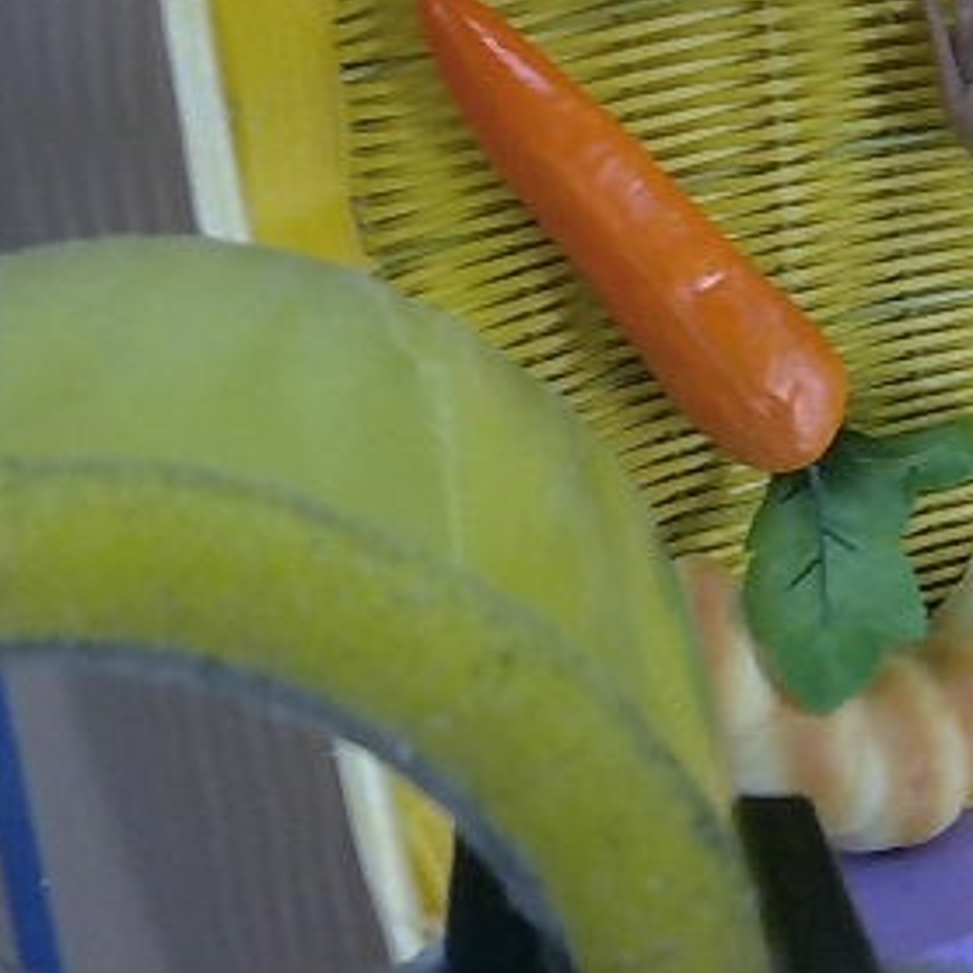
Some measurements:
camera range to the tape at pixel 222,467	120 millimetres
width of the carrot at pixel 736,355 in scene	29 millimetres
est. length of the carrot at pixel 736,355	133 millimetres
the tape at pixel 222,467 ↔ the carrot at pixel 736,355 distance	262 millimetres
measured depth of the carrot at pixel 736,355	372 millimetres
